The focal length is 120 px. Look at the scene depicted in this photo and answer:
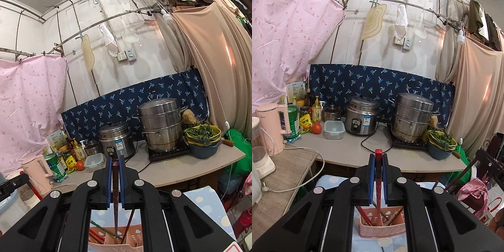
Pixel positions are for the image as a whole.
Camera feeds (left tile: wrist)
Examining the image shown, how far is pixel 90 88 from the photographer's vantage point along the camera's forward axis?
1185mm

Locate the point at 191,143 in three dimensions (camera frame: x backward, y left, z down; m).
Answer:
(-0.632, -0.387, 0.096)

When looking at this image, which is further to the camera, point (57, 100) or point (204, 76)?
point (57, 100)

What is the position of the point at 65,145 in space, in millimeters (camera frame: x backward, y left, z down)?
(-1104, 613, 201)

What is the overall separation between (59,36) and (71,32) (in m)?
0.196

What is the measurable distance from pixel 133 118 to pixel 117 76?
17.67 inches

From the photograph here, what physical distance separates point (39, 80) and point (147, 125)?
103.9 centimetres

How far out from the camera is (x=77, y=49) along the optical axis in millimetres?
1086

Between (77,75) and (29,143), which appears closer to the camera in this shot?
(29,143)

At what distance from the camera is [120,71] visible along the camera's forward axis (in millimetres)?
1109

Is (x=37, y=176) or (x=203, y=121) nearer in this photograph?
(x=37, y=176)

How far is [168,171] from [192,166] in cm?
14.2

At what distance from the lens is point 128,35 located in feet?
2.703

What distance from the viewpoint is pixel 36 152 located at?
2.547 ft

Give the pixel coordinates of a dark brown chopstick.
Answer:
(115, 203)

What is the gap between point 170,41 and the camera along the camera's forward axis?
2.887 feet

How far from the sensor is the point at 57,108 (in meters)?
1.090

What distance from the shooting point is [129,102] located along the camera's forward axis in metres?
1.053

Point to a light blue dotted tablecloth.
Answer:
(209, 211)
